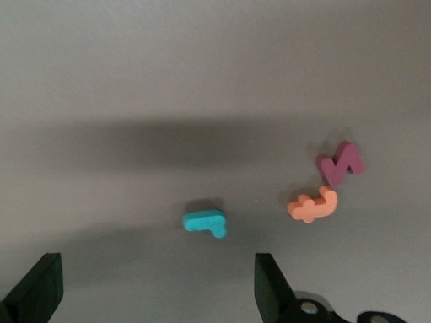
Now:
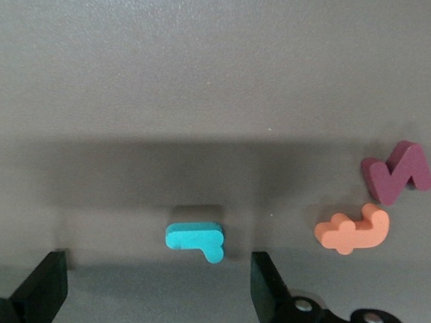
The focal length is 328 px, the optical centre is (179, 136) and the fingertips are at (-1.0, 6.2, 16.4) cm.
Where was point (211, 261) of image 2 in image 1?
[217, 236]
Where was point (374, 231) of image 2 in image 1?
[327, 205]
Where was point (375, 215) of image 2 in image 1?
[327, 193]
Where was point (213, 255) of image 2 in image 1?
[218, 233]
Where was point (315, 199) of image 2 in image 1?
[286, 186]
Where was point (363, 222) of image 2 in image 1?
[319, 199]
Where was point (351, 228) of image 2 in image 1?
[311, 204]
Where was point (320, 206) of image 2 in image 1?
[290, 191]
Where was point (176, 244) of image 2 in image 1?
[192, 227]
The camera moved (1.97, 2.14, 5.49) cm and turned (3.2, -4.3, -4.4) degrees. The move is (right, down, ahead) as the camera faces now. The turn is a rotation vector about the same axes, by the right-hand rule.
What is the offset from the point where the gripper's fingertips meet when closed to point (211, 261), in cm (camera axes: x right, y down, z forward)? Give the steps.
Match in image 1: (217, 236)
Lens distortion: small
Without the rotation = (217, 236) rotated by (-3.2, 4.3, 4.4) degrees = (234, 261)
Parallax in x = 234 - 211 = 23 px
Pixels from centre = 234 - 179 = 55 px
Depth = (focal length * move right - pixels from centre * move ahead) / parallax = (328 * 1.97 - 55 * 5.49) / 23 = (646.16 - 301.95) / 23 = 344.21 / 23 = 15.0 cm
Right of the camera = (x - centre x) * depth / focal length = (211 - 179) * 15.0 / 328 = 1.5 cm
Down from the camera = (y - centre y) * depth / focal length = (261 - 136) * 15.0 / 328 = 5.7 cm
From the fingertips = (right, down, depth) - fingertips = (1.5, 5.7, 15.0) - (-1.0, 6.2, 16.4) = (2.5, -0.5, -1.4) cm
Between the fingers? maybe
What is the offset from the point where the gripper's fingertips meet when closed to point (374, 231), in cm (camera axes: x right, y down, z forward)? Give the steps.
Match in image 1: (327, 205)
Lens distortion: small
Without the rotation = (327, 205) rotated by (-3.2, 4.3, 4.4) degrees = (353, 240)
Parallax in x = 353 - 374 = -21 px
Pixels from centre = 353 - 179 = 174 px
Depth = (focal length * move right - pixels from centre * move ahead) / parallax = (328 * 1.97 - 174 * 5.49) / (-21) = (646.16 - 955.26) / (-21) = -309.1 / (-21) = 14.7 cm
Right of the camera = (x - centre x) * depth / focal length = (374 - 179) * 14.7 / 328 = 8.7 cm
Down from the camera = (y - centre y) * depth / focal length = (231 - 136) * 14.7 / 328 = 4.3 cm
From the fingertips = (right, down, depth) - fingertips = (8.7, 4.3, 14.7) - (-1.0, 6.2, 16.4) = (9.7, -1.9, -1.7) cm
Between the fingers? no
